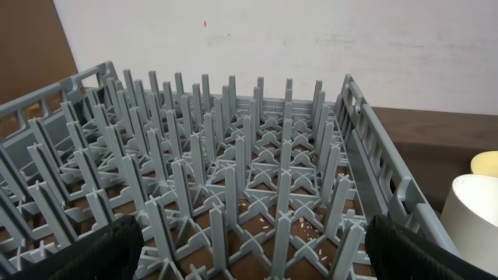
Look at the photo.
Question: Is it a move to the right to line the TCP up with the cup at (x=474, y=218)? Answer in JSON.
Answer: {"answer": true}

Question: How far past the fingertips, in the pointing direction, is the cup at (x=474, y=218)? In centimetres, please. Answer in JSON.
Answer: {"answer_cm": 8.4}

